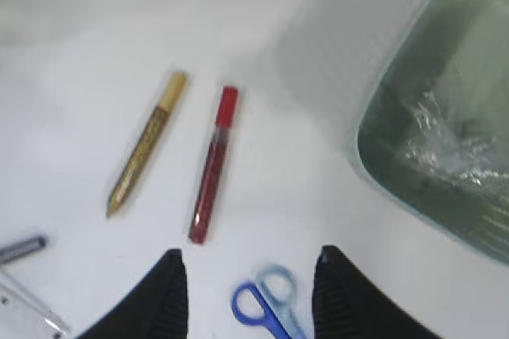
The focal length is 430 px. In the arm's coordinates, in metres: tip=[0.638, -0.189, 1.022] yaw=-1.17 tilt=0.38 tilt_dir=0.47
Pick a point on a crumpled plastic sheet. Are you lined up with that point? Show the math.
Crumpled plastic sheet: at (449, 142)
Where the gripper would land: (250, 186)
Error right in the picture ≈ 0.138 m
Error up in the picture ≈ 0.034 m
Picture right, in the arm's axes = (cos(yaw), sin(yaw)) = (cos(-1.17), sin(-1.17)) = (0.390, -0.921)
Picture up, in the arm's axes = (-sin(yaw), cos(yaw)) = (0.921, 0.390)
Move = error right * picture right + error up * picture up = 0.138 * (0.390, -0.921) + 0.034 * (0.921, 0.390) = (0.085, -0.114) m
Goal = tip + move = (0.638, -0.189) + (0.085, -0.114) = (0.723, -0.303) m
Distance to move = sqrt(0.085^2 + (-0.114)^2) = 0.142 m
Lined up (within 0.02 m)? 0.142 >= 0.02, so no
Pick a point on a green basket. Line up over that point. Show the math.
Green basket: at (375, 154)
Where the gripper would land: (250, 186)
Error right in the picture ≈ 0.099 m
Error up in the picture ≈ 0.025 m
Picture right, in the arm's axes = (cos(yaw), sin(yaw)) = (cos(-1.17), sin(-1.17)) = (0.390, -0.921)
Picture up, in the arm's axes = (-sin(yaw), cos(yaw)) = (0.921, 0.390)
Move = error right * picture right + error up * picture up = 0.099 * (0.390, -0.921) + 0.025 * (0.921, 0.390) = (0.062, -0.081) m
Goal = tip + move = (0.638, -0.189) + (0.062, -0.081) = (0.700, -0.270) m
Distance to move = sqrt(0.062^2 + (-0.081)^2) = 0.102 m
Already lined up (within 0.02 m)? 0.102 >= 0.02, so no
